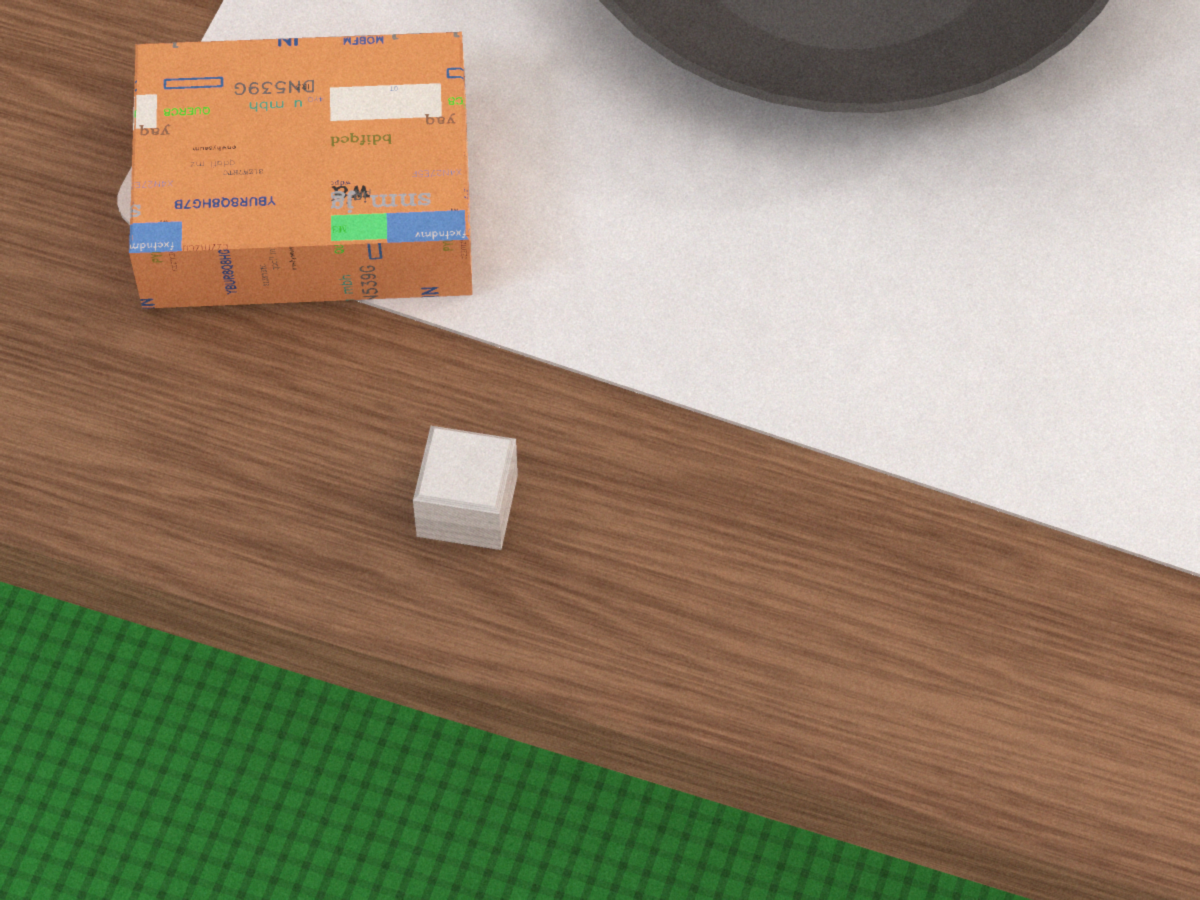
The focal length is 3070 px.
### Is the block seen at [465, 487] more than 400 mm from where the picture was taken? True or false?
true

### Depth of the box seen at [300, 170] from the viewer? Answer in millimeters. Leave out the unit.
785

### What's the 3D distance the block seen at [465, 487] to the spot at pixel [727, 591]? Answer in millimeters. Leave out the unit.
70

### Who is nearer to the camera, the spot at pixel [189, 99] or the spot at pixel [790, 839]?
spot at pixel [189, 99]

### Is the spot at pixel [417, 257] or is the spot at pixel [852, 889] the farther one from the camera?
spot at pixel [852, 889]

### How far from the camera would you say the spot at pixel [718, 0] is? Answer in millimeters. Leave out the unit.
842

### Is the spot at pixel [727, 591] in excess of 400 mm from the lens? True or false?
true

